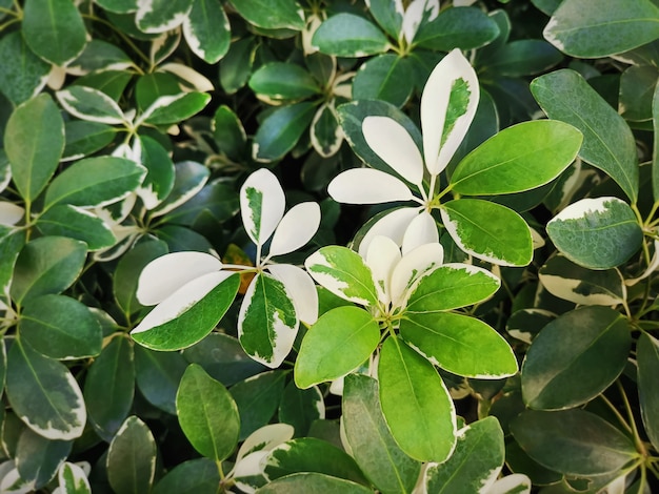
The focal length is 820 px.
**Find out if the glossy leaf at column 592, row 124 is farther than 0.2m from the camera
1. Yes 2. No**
1. Yes

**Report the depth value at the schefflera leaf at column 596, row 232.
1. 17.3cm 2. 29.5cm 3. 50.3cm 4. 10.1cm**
3. 50.3cm

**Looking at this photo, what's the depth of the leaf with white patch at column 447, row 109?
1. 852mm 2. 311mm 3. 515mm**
3. 515mm

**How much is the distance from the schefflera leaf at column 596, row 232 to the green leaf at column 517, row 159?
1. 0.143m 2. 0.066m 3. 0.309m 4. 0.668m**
2. 0.066m

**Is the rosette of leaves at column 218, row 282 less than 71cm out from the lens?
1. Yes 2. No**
1. Yes

